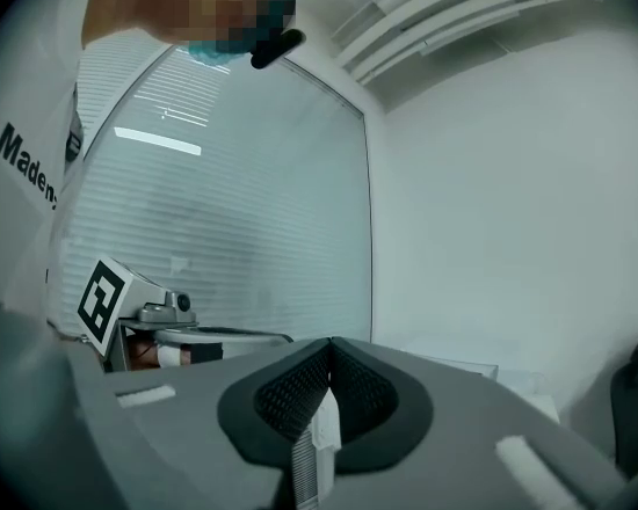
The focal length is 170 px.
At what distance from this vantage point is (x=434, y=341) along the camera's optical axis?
0.806m

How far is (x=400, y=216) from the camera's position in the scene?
1097mm

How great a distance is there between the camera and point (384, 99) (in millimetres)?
1285

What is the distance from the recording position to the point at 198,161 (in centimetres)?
45.4

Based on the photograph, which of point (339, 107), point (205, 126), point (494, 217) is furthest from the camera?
point (339, 107)

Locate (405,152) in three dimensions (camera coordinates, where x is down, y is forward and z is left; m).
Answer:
(-0.772, 1.103, -0.630)

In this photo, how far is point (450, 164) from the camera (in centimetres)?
83.5

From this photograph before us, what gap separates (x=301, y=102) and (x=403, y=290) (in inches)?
47.49

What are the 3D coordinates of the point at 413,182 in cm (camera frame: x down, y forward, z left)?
(-49.8, 103.9, -63.4)

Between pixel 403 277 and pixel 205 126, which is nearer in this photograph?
pixel 205 126

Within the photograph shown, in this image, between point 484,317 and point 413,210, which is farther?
point 413,210

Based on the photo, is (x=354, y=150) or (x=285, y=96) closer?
(x=285, y=96)

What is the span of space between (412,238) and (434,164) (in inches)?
20.54

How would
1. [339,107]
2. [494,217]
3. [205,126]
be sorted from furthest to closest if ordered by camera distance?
[339,107] > [494,217] > [205,126]

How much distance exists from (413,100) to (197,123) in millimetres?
1576

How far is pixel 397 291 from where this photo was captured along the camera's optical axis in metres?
1.008

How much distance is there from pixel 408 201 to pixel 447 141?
0.486 meters

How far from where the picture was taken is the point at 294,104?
2.235 feet

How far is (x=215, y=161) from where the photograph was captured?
0.484 meters

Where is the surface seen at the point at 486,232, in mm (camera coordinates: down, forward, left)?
(-119, 664, -850)

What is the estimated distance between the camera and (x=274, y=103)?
0.619 m

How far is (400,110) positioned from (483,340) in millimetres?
1768

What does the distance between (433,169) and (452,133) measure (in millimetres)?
295
